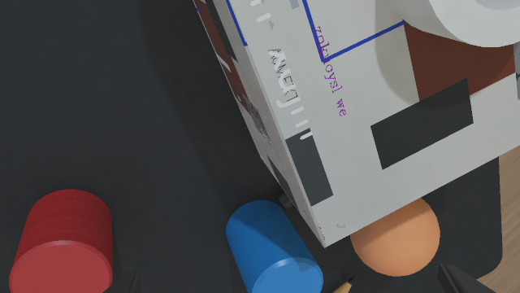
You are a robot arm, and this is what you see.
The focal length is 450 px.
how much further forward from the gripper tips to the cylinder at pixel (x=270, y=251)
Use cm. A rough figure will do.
Ignoring sideways offset, the cylinder at pixel (x=270, y=251) is ahead of the fingertips along the approach axis by 4 cm.
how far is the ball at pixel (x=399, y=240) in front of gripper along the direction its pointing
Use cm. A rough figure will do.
Along where the gripper points, the separation between its tips and the ball at pixel (x=399, y=240) is 6 cm.
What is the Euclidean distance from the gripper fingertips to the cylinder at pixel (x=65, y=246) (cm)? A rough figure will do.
The gap between the jaw tips and the cylinder at pixel (x=65, y=246) is about 8 cm.
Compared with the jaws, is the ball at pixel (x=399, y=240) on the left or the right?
Horizontally, the ball at pixel (x=399, y=240) is offset from the gripper to the right.
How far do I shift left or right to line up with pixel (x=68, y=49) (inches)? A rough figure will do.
The side-to-side move that centers the gripper on pixel (x=68, y=49) is 3 in left.
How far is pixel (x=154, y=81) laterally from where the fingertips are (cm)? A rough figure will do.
The side offset from the fingertips to pixel (x=154, y=81) works out to 5 cm left.
